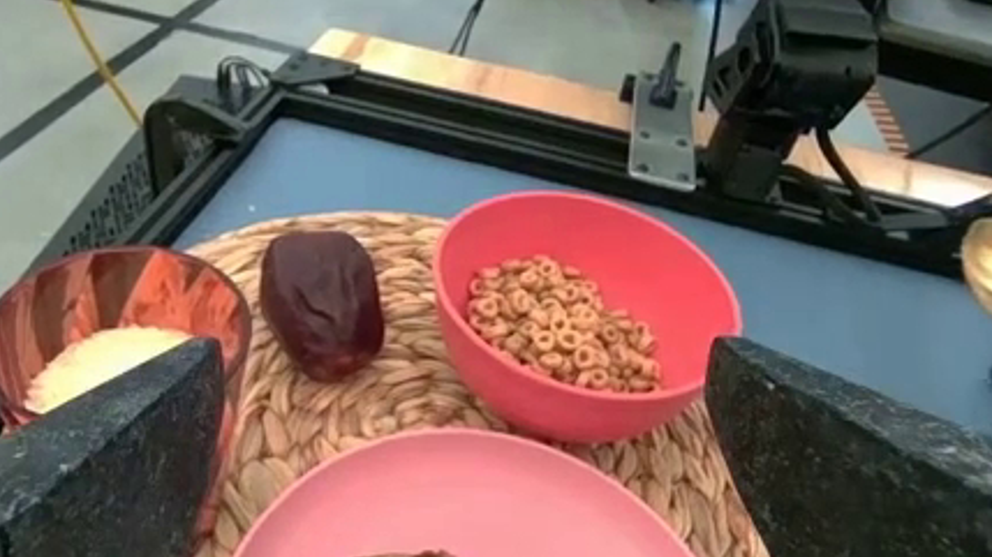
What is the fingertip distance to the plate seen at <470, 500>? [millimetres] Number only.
243
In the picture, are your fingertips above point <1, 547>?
yes
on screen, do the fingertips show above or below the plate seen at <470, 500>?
above
